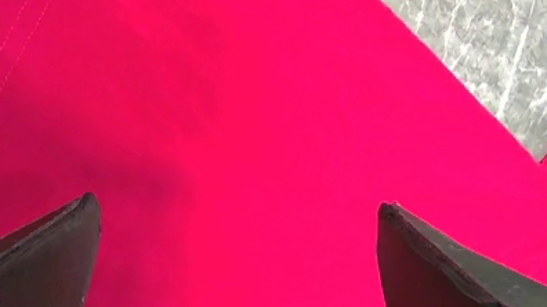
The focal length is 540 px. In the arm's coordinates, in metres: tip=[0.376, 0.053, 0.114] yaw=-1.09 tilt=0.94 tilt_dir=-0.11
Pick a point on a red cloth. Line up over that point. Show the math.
Red cloth: pixel (169, 54)
Spot straight below the gripper: (102, 161)
Gap right in the image ~ 0.030 m
Gap up in the image ~ 0.045 m
Image right, in the arm's axes = (cos(yaw), sin(yaw)) = (cos(-1.09), sin(-1.09)) = (0.462, -0.887)
Image up, in the arm's axes = (-sin(yaw), cos(yaw)) = (0.887, 0.462)
Move = gap right * image right + gap up * image up = 0.030 * (0.462, -0.887) + 0.045 * (0.887, 0.462) = (0.054, -0.006) m
Goal = tip + move = (0.376, 0.053) + (0.054, -0.006) = (0.430, 0.047) m
Distance to move = sqrt(0.054**2 + (-0.006)**2) = 0.054 m
Lined up before the move (within 0.02 m)? 0.054 >= 0.02, so no
